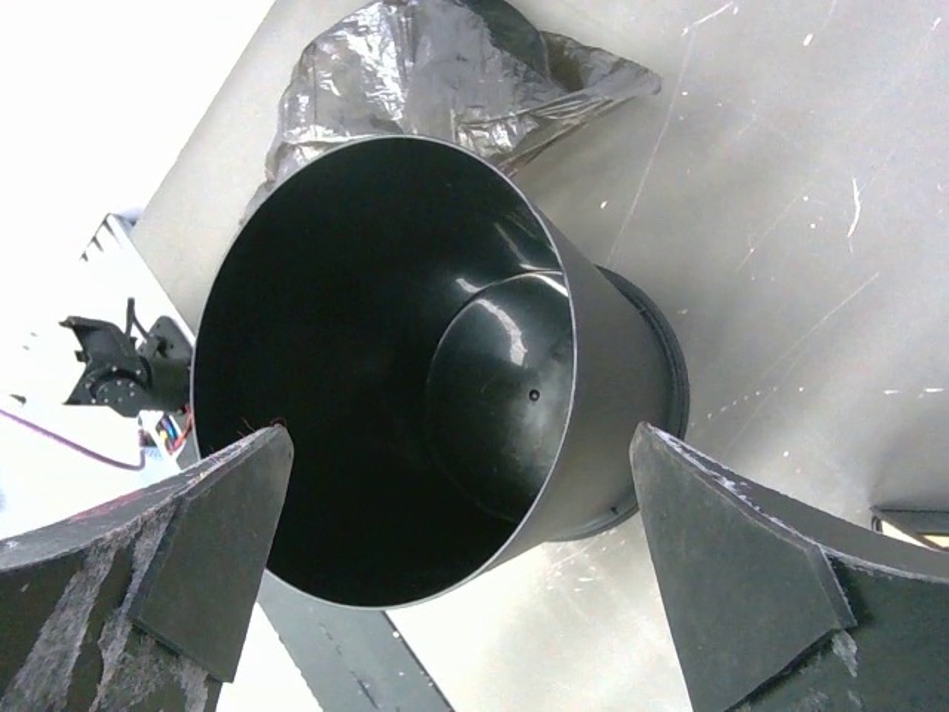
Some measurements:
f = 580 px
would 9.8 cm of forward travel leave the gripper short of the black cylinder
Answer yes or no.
Yes.
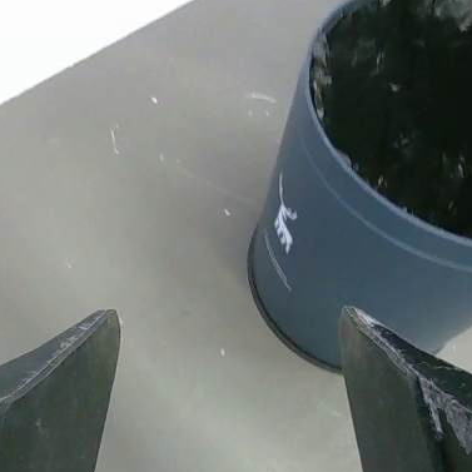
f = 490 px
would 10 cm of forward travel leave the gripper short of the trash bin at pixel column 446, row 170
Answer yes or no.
Yes.
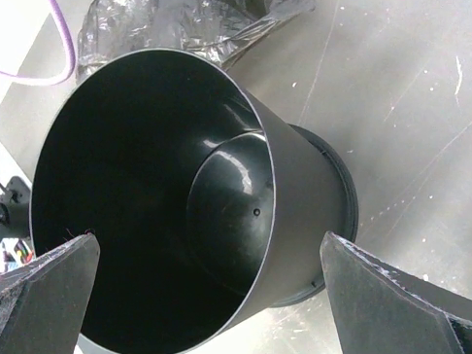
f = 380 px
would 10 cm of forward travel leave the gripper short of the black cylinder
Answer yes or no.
Yes.
